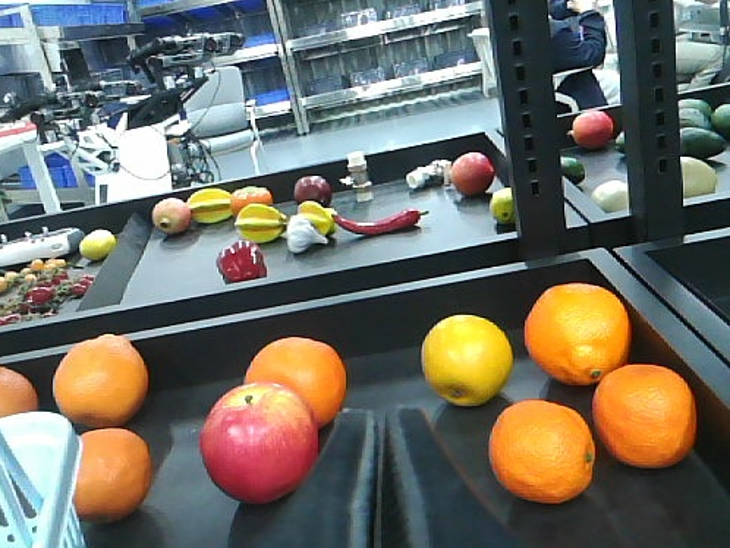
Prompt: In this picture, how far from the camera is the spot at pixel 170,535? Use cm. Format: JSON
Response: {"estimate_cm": 59.2}

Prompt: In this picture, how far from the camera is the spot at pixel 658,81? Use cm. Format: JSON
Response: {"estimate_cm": 75.0}

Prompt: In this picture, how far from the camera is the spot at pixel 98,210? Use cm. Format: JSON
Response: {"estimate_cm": 159.1}

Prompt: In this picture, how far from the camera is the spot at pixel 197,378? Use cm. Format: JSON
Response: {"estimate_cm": 84.4}

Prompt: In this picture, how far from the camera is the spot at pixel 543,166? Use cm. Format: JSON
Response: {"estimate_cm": 79.2}

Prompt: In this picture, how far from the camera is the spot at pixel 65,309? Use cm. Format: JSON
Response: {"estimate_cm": 120.0}

